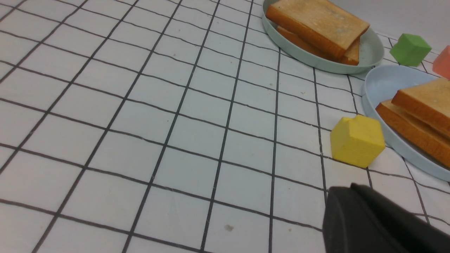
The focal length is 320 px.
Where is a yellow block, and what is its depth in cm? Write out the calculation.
Position in the image: (356, 140)
Edges: (331, 131), (384, 149)
Apparent size = √((384 − 331)² + (149 − 131)²) = 56 px
Actual size ≈ 5.1 cm
Distance = focal length × actual size / apparent size = 320 × 5.1 / 56 = 29.1 cm
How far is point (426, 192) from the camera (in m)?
0.31
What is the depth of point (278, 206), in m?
0.26
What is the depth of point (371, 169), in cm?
31.3
